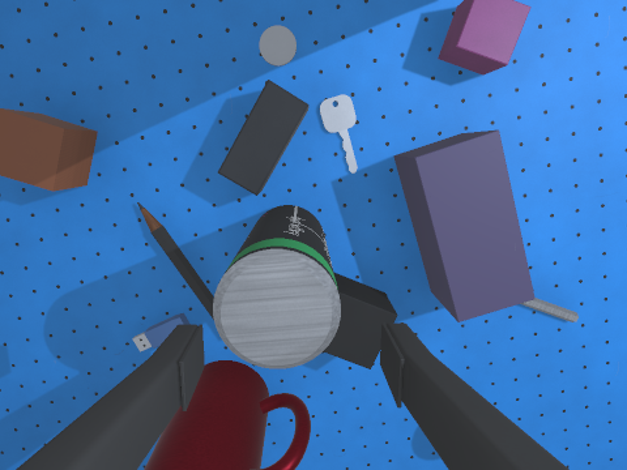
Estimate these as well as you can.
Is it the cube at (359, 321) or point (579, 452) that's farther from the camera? point (579, 452)
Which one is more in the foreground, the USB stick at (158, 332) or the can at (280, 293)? can
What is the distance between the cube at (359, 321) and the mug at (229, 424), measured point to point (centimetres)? 10.4
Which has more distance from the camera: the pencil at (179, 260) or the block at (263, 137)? pencil
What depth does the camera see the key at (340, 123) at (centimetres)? 26.9
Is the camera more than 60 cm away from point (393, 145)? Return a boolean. False
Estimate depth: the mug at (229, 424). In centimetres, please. 24.2
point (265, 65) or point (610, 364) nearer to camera point (265, 65)
